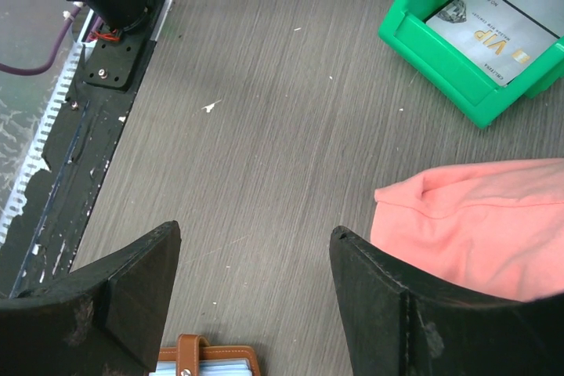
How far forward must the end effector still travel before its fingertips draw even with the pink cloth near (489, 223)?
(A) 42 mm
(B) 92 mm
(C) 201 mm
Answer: A
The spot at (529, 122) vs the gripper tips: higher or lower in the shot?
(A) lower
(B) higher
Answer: B
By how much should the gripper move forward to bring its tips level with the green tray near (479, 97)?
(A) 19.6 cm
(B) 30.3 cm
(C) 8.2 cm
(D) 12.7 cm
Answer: D
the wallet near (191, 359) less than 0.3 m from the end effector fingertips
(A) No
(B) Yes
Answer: B
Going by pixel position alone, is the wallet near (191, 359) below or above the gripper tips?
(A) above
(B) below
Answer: B
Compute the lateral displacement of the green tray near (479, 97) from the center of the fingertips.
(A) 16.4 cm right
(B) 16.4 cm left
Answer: A
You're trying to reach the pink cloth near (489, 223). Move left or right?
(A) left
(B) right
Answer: B
